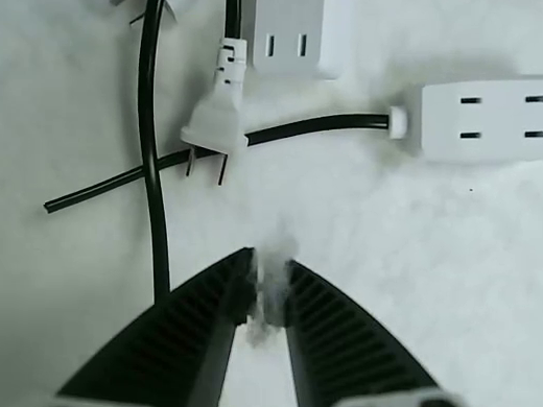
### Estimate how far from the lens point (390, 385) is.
About 0.085 meters.

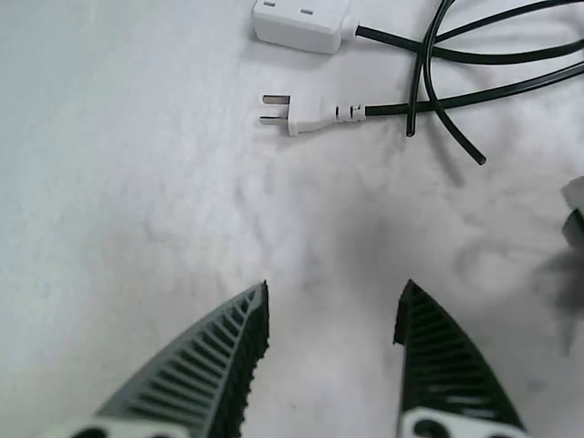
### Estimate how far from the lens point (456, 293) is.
About 0.170 meters.

